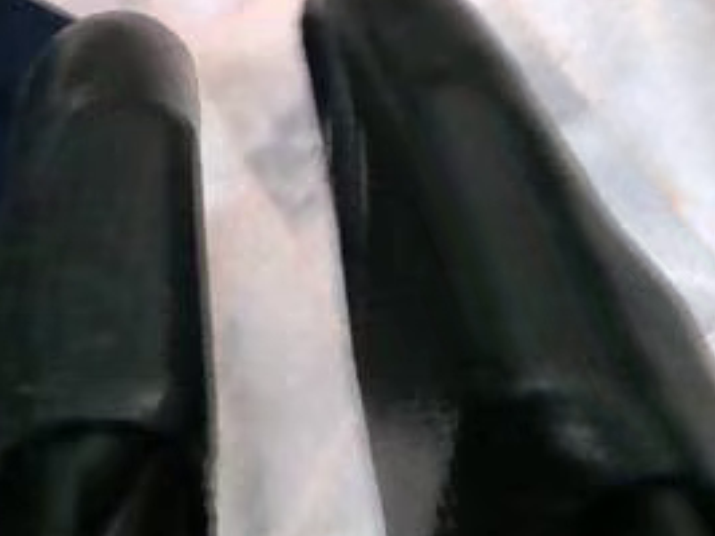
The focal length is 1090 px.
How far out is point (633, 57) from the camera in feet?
2.79

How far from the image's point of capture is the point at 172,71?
0.09m

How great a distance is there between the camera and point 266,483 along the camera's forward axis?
77.4 centimetres

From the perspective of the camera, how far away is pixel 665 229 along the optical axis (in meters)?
0.80

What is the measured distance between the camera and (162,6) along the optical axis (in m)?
0.91

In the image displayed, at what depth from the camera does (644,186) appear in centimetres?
81.6

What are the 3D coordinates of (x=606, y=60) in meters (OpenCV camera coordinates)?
(0.185, -0.159, 0.852)

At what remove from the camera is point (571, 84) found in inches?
33.37

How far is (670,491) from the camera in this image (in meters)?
0.08

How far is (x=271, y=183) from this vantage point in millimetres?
844
